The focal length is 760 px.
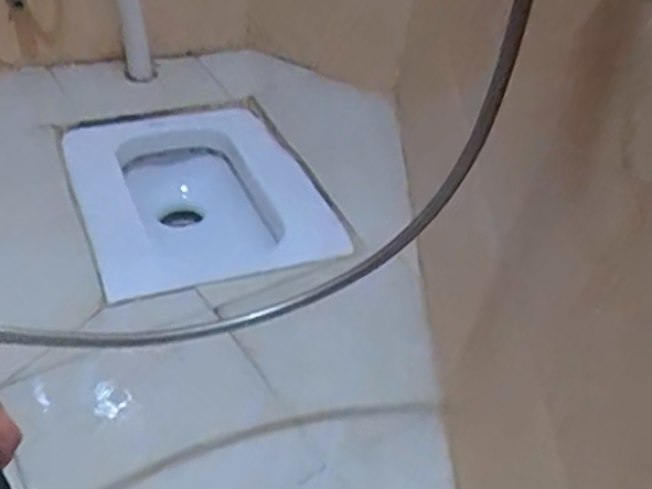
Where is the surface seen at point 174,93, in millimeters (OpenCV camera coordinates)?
(-298, -298, 1500)

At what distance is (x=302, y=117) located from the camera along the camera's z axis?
1.390 metres

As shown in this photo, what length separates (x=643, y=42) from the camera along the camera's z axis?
385 millimetres

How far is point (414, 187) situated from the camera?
1.200 m

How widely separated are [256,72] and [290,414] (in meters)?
0.752

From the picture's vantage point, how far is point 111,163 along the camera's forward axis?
129.7cm

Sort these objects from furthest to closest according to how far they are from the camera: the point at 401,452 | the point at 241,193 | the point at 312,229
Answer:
the point at 241,193 > the point at 312,229 > the point at 401,452

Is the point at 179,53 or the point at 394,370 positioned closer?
the point at 394,370

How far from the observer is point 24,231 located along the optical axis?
4.000ft

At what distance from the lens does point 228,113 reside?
1.384 meters

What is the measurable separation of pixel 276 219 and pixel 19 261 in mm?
416

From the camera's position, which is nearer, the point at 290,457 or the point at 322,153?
the point at 290,457

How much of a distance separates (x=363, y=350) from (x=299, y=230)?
0.322m

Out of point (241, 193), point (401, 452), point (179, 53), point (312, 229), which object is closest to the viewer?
point (401, 452)

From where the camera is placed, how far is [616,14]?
399 millimetres

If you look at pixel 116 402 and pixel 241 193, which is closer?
pixel 116 402

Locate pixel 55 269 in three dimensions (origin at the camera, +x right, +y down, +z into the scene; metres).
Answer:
(-0.418, 0.039, 1.166)

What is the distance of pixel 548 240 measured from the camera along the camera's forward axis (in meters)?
0.721

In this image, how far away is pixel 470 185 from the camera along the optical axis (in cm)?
81.6

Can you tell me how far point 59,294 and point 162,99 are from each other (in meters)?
0.480

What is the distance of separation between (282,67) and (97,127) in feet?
1.159

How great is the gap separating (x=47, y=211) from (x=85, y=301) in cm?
18.6

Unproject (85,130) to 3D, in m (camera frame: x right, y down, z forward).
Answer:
(-0.418, -0.197, 1.315)
